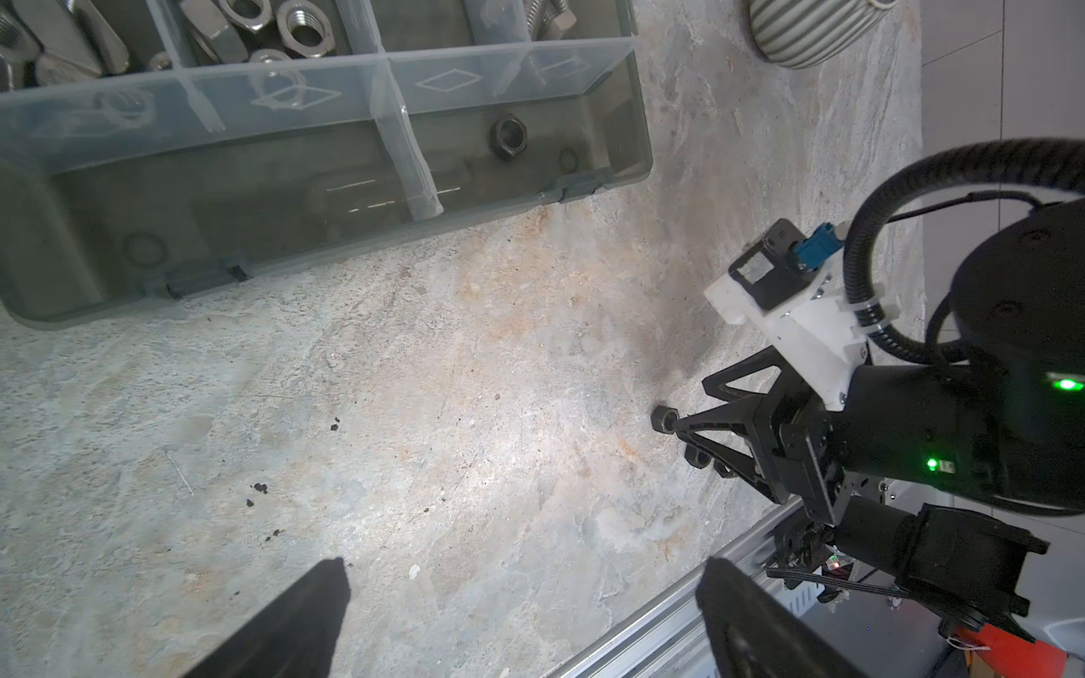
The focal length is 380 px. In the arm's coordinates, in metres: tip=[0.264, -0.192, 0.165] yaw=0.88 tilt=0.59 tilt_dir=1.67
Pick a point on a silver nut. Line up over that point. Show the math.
Silver nut: pixel (307, 36)
Spot straight below the gripper: (411, 433)
Offset right in the image ≈ -0.049 m
Offset up in the image ≈ 0.199 m
Image right, in the arm's axes = (cos(yaw), sin(yaw)) = (cos(0.88), sin(0.88)) = (0.637, 0.771)
Image up, in the arm's axes = (-sin(yaw), cos(yaw)) = (-0.771, 0.637)
Move = offset right × image right + offset up × image up = -0.049 × (0.637, 0.771) + 0.199 × (-0.771, 0.637) = (-0.185, 0.089) m
New position = tip + move = (0.264, -0.192) + (-0.185, 0.089) = (0.079, -0.103) m
Length of the move = √((-0.185)² + 0.089²) = 0.205 m
Lined up before moving (within 0.02 m)? 0.205 ≥ 0.02, so no
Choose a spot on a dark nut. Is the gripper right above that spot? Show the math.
Dark nut: pixel (510, 130)
Spot straight below the gripper: (411, 433)
Offset right in the image ≈ 0.062 m
Offset up in the image ≈ 0.179 m
Image right, in the arm's axes = (cos(yaw), sin(yaw)) = (cos(0.88), sin(0.88)) = (0.637, 0.771)
Image up, in the arm's axes = (-sin(yaw), cos(yaw)) = (-0.771, 0.637)
Move = offset right × image right + offset up × image up = 0.062 × (0.637, 0.771) + 0.179 × (-0.771, 0.637) = (-0.099, 0.162) m
New position = tip + move = (0.264, -0.192) + (-0.099, 0.162) = (0.165, -0.030) m
Length of the move = √((-0.099)² + 0.162²) = 0.190 m
Lined up (within 0.02 m)? 0.190 ≥ 0.02, so no
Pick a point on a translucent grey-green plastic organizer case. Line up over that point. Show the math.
Translucent grey-green plastic organizer case: pixel (194, 177)
Spot straight below the gripper: (411, 433)
Offset right in the image ≈ -0.099 m
Offset up in the image ≈ 0.127 m
Image right, in the arm's axes = (cos(yaw), sin(yaw)) = (cos(0.88), sin(0.88)) = (0.637, 0.771)
Image up, in the arm's axes = (-sin(yaw), cos(yaw)) = (-0.771, 0.637)
Move = offset right × image right + offset up × image up = -0.099 × (0.637, 0.771) + 0.127 × (-0.771, 0.637) = (-0.161, 0.005) m
New position = tip + move = (0.264, -0.192) + (-0.161, 0.005) = (0.103, -0.187) m
Length of the move = √((-0.161)² + 0.005²) = 0.161 m
Lined up before moving (within 0.02 m)? 0.161 ≥ 0.02, so no
